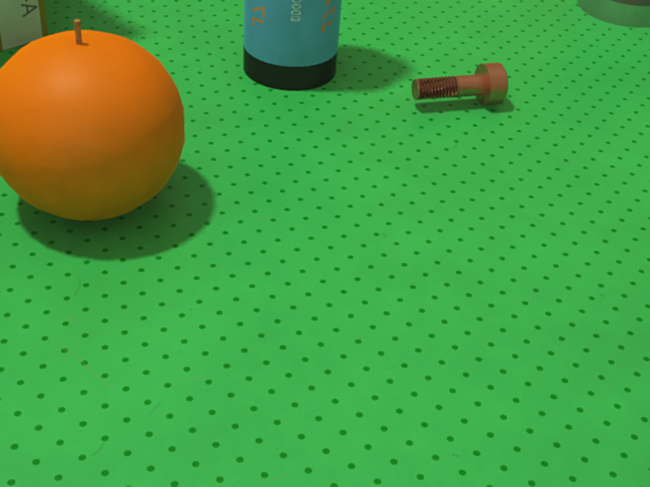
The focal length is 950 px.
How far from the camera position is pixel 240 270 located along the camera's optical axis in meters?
0.404

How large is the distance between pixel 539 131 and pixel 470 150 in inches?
1.82

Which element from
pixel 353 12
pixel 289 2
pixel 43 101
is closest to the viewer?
pixel 43 101

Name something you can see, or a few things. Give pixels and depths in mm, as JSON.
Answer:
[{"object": "bolt", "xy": [476, 85], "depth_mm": 518}]

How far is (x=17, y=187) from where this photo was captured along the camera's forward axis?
0.395m

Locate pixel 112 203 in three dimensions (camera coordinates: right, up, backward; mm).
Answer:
(-88, 17, -395)

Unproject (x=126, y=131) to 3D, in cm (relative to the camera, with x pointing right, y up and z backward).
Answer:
(-7.9, 4.4, -38.0)

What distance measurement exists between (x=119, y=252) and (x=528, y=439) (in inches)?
7.33

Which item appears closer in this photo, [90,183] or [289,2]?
[90,183]

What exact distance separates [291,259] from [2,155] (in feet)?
0.413

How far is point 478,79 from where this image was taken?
1.703ft

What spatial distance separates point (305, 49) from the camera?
1.689 ft

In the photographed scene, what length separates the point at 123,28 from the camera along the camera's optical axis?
1.891ft

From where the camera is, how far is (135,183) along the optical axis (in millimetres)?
393

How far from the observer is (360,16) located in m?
0.611

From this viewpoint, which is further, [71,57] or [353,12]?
[353,12]

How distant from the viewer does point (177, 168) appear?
46.1 cm

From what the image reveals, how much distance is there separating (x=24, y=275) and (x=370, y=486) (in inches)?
6.72
